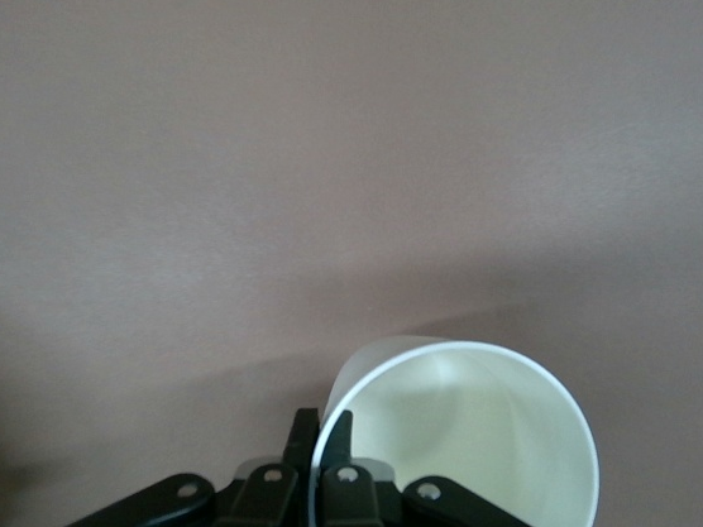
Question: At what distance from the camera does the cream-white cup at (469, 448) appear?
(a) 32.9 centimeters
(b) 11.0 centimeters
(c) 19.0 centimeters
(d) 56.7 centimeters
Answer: (c)

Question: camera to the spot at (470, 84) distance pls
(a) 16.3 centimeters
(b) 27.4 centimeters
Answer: (b)

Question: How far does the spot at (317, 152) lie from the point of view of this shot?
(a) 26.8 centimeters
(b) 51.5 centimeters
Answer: (a)

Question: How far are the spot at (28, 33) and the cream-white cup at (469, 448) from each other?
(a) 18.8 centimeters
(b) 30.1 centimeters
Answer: (b)

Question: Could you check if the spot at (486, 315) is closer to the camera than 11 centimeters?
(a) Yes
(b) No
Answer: (b)

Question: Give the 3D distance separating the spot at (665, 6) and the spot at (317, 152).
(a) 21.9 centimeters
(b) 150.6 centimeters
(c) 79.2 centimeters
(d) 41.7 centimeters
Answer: (a)

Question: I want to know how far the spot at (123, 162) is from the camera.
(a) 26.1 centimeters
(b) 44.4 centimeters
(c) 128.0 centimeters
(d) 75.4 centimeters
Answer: (a)

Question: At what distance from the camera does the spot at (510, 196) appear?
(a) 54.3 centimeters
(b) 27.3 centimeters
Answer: (b)

